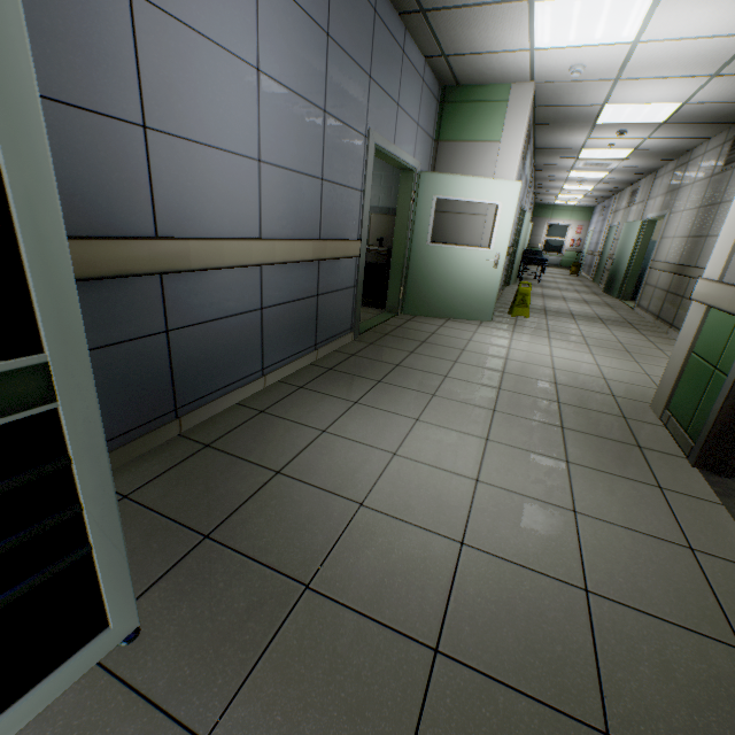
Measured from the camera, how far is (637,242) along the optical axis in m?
9.56

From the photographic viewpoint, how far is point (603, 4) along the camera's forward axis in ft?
10.6

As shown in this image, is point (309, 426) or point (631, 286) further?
point (631, 286)

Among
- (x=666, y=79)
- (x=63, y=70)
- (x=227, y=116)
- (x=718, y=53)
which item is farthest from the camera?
(x=666, y=79)

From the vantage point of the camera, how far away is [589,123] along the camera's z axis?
252 inches

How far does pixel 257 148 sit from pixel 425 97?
3.68 metres

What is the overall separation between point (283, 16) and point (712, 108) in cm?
639

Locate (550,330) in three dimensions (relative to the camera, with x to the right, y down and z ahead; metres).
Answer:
(2.93, -0.60, 5.88)

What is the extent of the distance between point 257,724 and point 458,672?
611 millimetres

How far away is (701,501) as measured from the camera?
2.09 metres

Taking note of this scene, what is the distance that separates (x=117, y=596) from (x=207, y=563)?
1.24ft

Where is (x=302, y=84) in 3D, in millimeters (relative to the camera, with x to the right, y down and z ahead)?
(-462, -2018, 2619)

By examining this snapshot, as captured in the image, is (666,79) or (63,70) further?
(666,79)

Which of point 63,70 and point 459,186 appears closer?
point 63,70

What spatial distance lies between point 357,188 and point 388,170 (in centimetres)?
273

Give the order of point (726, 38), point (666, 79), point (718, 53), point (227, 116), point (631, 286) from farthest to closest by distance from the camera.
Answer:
1. point (631, 286)
2. point (666, 79)
3. point (718, 53)
4. point (726, 38)
5. point (227, 116)

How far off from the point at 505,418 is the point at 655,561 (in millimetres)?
1297

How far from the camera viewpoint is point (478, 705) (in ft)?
3.57

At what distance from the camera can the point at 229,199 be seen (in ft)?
7.34

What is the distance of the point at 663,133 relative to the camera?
6.57 metres

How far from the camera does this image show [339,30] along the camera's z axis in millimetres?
2871

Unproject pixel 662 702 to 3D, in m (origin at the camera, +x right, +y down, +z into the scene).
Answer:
(0.91, 1.04, 1.14)

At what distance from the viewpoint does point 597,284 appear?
13.7 meters
